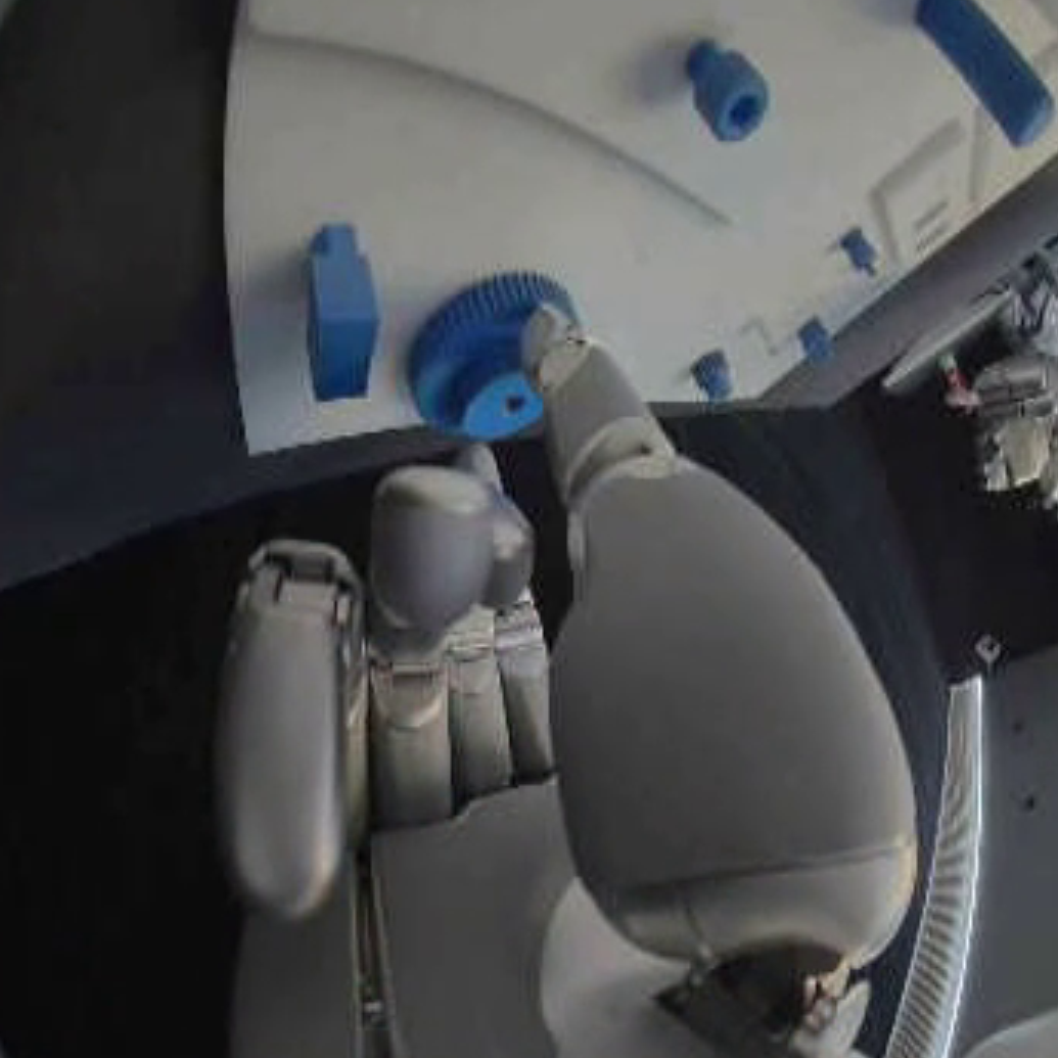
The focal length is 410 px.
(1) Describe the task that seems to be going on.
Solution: A robot hand seems to be reaching for or picking up a blue gear from among several blue parts on a light surface.
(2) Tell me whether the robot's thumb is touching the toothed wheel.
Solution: Yes, the thumb appears to be touching the toothed wheel.
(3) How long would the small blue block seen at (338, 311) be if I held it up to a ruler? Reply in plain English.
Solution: I'd put the small blue block seen at (338, 311) at 3.2 cm.
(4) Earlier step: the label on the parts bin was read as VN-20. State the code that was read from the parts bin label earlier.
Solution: It was VN-20.
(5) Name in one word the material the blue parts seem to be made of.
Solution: Plastic
